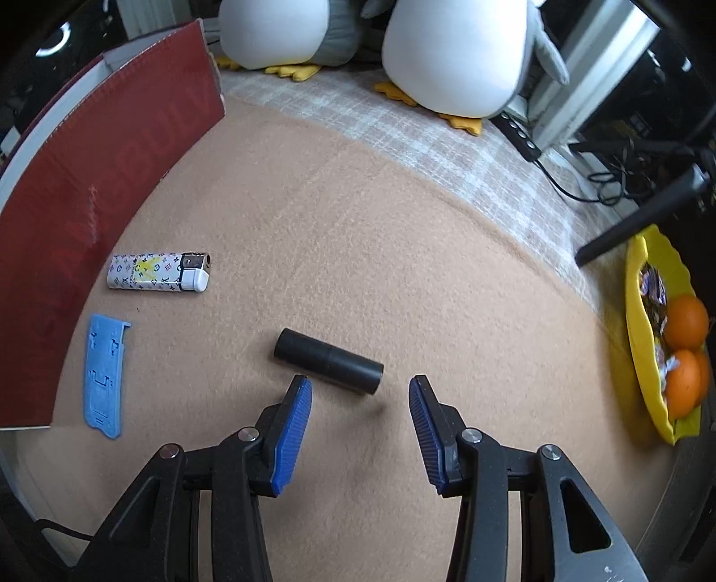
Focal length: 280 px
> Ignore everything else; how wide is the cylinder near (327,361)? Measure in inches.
0.6 in
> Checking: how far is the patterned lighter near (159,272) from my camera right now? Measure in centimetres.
13.0 cm
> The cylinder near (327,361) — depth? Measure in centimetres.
12.8 cm
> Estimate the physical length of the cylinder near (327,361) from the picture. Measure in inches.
2.1 in
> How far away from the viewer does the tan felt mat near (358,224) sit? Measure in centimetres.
16.0 cm
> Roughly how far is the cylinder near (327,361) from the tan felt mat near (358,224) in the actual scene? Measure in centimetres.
8.3 cm
